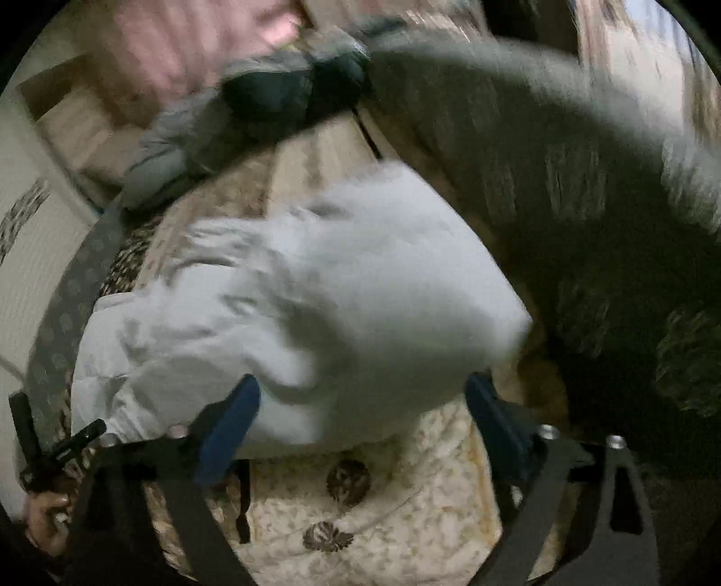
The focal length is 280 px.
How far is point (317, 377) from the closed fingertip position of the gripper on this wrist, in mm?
72

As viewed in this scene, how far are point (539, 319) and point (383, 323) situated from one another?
17.9cm

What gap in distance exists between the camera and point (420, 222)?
205 mm

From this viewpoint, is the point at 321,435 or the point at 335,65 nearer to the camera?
the point at 321,435

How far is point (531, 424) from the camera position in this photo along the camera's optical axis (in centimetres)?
6.5

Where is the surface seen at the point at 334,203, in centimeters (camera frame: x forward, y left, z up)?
(24.5, 2.5, 8.6)

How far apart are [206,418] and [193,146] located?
1293 mm

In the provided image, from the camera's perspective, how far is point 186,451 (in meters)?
0.061

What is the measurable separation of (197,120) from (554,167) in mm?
1306

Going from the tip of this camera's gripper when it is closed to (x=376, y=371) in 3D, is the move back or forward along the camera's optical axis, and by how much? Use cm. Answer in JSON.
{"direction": "forward", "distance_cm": 4.7}

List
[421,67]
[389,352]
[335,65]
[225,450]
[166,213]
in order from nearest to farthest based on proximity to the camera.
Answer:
1. [225,450]
2. [389,352]
3. [421,67]
4. [335,65]
5. [166,213]

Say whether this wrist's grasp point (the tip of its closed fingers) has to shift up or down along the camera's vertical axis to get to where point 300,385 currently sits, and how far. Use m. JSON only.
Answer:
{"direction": "down", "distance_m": 0.027}

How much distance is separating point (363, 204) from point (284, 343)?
132 mm

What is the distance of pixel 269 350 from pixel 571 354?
266 millimetres

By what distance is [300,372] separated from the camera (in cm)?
19.1

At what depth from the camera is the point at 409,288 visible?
175mm

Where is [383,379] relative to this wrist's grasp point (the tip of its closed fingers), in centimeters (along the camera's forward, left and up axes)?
(4.7, -1.3, -1.8)

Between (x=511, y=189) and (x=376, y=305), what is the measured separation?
224mm

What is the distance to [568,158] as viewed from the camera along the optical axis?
0.171 m

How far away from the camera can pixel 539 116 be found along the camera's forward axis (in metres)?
0.186

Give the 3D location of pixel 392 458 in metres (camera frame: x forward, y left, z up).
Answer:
(0.224, -0.028, -0.149)

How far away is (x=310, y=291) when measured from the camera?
19.3 centimetres

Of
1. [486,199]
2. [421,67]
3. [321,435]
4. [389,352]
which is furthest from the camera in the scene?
[421,67]

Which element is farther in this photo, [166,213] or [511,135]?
[166,213]

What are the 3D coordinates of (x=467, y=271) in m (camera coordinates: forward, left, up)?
(0.175, -0.070, 0.017)

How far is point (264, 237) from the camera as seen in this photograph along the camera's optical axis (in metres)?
0.238

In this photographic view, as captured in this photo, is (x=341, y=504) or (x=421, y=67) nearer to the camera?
(x=341, y=504)
